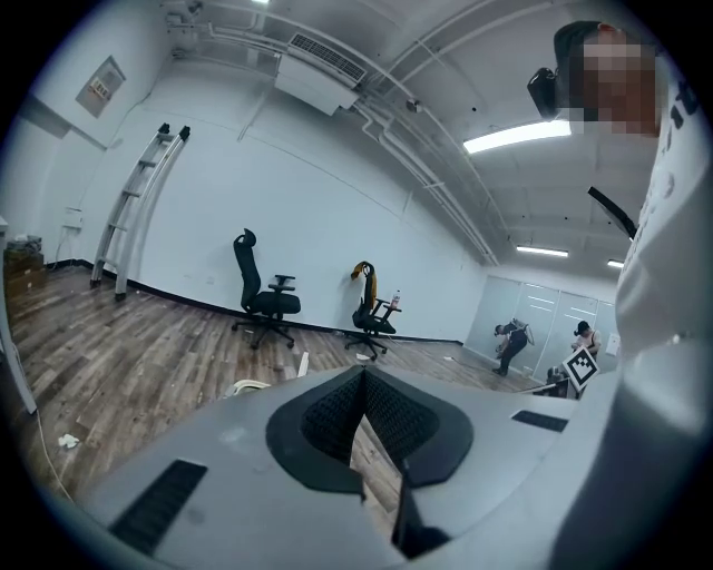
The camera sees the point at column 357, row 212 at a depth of 7.7 feet.
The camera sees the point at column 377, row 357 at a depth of 7.2 feet.
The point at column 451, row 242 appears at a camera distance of 12.0 feet.
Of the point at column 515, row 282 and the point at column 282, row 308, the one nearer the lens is the point at column 282, row 308.
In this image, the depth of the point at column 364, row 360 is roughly 6.7 feet.
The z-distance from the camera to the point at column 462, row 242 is 12.9 feet.
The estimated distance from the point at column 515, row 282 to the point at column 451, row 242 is 8.5 feet.
